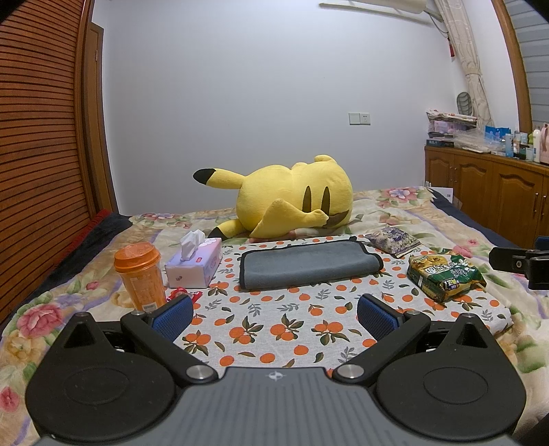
Give me the depth of point (376,127). Round it.
1.72 metres
What's the as-the-crow-flies distance from the orange cup at (141,276) to the green snack bag at (444,272)? Round it.
0.53 metres
In this picture, how far from the camera is the orange-print cloth at (274,329)? Round it.
0.38 metres
Depth check: is point (239,185) in front of the orange cup at (141,276) from the camera's point of view? Write 1 for yes and 0 for no.
0
distance from camera to point (182,114)? Round it.
1.62 metres
From the camera's point of view, is the purple snack bag at (393,240) or point (205,59) farther away?
Point (205,59)
What's the range from the camera to the tissue box at (195,266)? Round it.
0.50 metres
